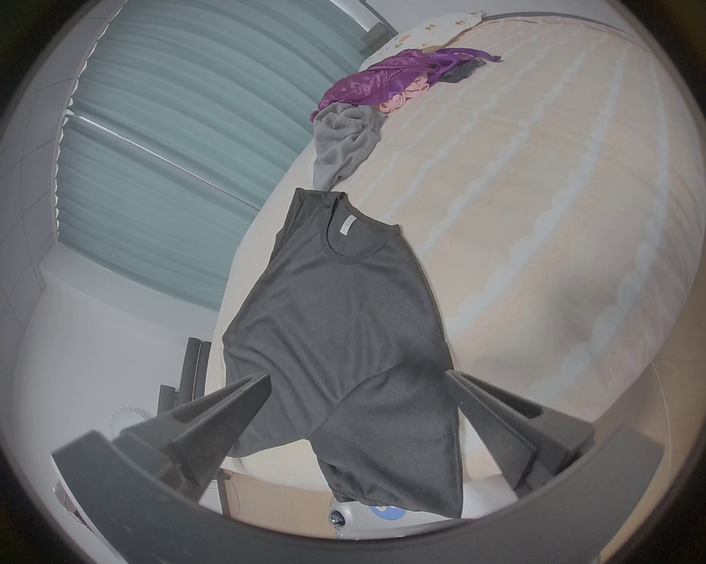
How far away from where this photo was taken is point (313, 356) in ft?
0.750

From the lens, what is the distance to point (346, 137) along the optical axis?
310mm

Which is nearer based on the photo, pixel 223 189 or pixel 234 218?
pixel 223 189

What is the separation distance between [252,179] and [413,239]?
5.408 feet

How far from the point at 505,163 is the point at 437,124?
15.4 centimetres

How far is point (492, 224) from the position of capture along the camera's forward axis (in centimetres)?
13.3

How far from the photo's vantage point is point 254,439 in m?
0.264

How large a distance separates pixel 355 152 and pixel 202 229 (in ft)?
6.177

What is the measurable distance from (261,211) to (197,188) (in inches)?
30.78

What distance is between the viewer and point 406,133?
0.275 metres

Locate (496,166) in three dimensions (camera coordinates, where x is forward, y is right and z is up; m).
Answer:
(0.142, 0.142, 0.114)

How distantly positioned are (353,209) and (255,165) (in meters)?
1.481

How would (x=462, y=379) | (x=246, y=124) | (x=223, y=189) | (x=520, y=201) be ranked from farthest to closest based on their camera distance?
(x=223, y=189) > (x=246, y=124) > (x=520, y=201) > (x=462, y=379)

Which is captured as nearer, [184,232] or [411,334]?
[411,334]

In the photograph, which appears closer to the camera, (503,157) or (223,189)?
(503,157)

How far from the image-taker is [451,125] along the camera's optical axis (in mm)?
202

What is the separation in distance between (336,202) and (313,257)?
0.362 feet

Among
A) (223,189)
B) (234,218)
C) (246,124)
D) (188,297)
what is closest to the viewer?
(246,124)

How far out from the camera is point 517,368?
0.298 ft

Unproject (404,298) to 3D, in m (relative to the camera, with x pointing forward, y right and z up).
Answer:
(0.171, 0.047, -0.015)

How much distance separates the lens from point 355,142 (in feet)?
1.020

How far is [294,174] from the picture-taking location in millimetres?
823

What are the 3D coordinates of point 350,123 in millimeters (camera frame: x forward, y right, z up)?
(303, -3, 306)
